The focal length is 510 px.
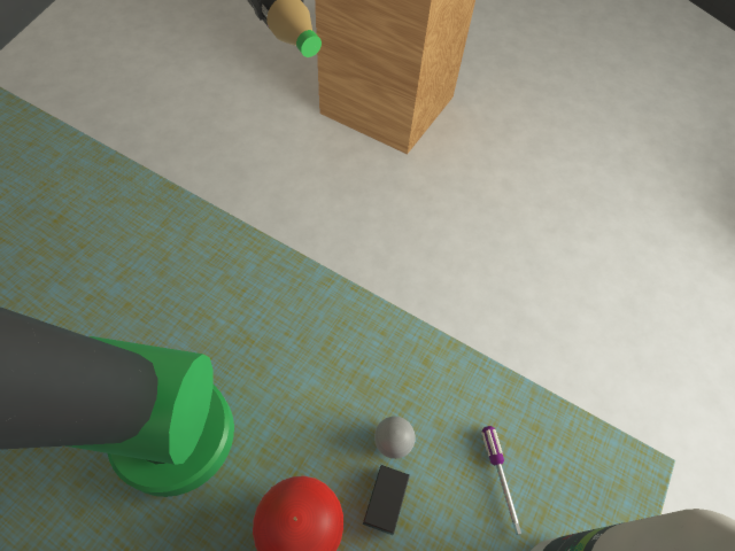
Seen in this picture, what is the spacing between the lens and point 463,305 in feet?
4.862

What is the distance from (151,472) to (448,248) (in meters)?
1.220

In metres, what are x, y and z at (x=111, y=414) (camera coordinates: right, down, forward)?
(-0.166, 0.091, 0.329)

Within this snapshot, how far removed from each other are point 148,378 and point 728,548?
14.89 inches

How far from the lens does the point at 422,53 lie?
1.446 meters

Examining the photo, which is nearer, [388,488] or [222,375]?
[388,488]

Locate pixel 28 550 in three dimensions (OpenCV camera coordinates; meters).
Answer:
(-0.323, 0.262, 0.484)

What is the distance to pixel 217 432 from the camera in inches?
20.27

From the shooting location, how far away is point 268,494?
466mm

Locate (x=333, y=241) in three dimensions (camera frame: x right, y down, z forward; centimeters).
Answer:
(-10.5, -10.5, 158.0)

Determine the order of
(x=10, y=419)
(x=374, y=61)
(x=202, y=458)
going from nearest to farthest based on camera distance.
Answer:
(x=10, y=419) → (x=202, y=458) → (x=374, y=61)

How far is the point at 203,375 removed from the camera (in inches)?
17.64

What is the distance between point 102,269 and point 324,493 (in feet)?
1.336

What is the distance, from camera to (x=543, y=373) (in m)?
1.384

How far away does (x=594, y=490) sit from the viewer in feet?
1.757

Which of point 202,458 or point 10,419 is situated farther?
point 202,458

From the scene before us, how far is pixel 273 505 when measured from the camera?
1.473ft

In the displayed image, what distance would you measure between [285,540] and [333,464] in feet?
0.371

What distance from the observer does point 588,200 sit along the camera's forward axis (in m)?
1.717

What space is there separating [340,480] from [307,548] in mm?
101

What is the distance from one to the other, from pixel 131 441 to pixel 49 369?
15.8 centimetres

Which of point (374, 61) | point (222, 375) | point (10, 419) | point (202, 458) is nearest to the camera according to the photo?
point (10, 419)

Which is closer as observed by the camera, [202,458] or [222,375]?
[202,458]
